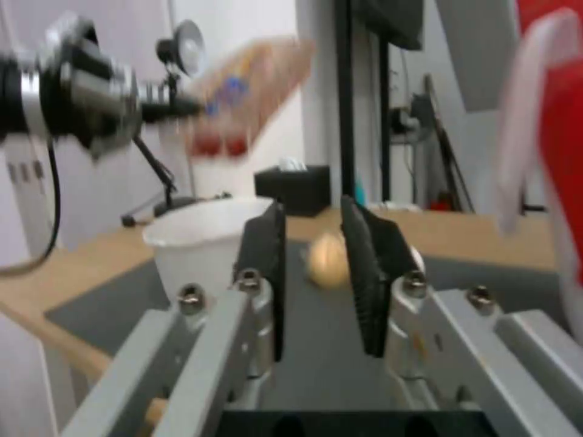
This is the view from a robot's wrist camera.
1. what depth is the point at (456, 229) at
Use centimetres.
62.3 centimetres
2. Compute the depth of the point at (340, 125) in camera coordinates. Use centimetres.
100.4 centimetres
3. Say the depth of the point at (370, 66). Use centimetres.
138.5 centimetres
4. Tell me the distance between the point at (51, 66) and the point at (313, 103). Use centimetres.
79.6 centimetres
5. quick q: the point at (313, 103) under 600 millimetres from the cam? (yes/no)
no
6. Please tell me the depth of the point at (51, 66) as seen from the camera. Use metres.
0.244 metres
